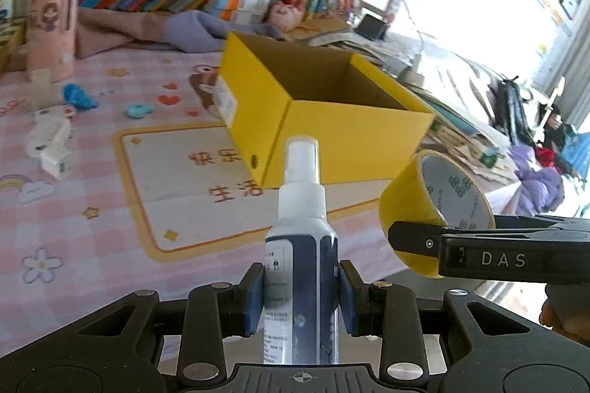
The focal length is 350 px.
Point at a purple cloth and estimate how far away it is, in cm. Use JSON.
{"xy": [542, 186], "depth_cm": 136.2}
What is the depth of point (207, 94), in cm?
53.9
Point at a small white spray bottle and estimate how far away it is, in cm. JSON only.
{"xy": [301, 254], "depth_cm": 12.4}
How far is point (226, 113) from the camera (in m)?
0.478
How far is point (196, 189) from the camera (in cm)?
36.7
